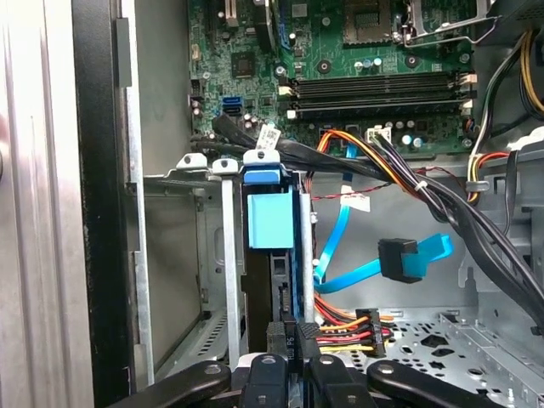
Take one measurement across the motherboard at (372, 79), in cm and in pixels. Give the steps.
Real size ≈ 23.4 cm
Opposite edges: (191, 79), (474, 79)
Size in the image = 474 - 191 = 283 px
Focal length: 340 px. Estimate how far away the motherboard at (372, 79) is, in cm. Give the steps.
Depth = focal length · real size / size in the image = 340 · 23.4 / 283 = 28.1 cm
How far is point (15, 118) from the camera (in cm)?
34.2
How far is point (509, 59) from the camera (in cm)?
27.1
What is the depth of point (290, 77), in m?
0.29
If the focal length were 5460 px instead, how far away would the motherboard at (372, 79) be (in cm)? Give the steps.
Depth = focal length · real size / size in the image = 5460 · 23.4 / 283 = 451.5 cm
